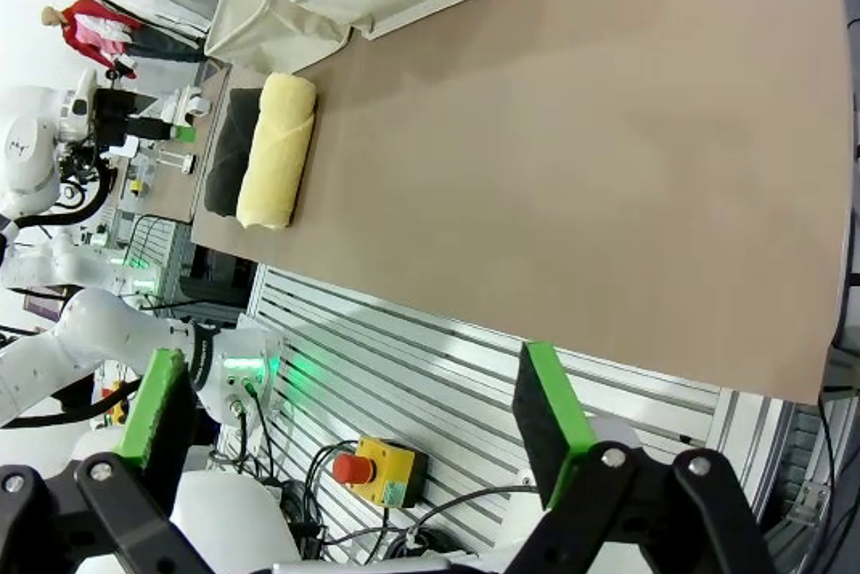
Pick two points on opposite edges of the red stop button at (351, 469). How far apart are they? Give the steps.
Actual span ≈ 5.2 cm
Edges: (331, 469), (375, 469)
Apparent span = 375 - 331 = 44 px
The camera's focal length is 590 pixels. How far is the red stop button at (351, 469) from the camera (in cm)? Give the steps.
Depth = focal length · actual span / apparent span = 590 · 5.2 / 44 = 69.7 cm
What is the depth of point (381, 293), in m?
0.59
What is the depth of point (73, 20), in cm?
357.0
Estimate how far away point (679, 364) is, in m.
0.31
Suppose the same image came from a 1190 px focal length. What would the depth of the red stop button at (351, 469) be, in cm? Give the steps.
Depth = focal length · actual span / apparent span = 1190 · 5.2 / 44 = 140.6 cm
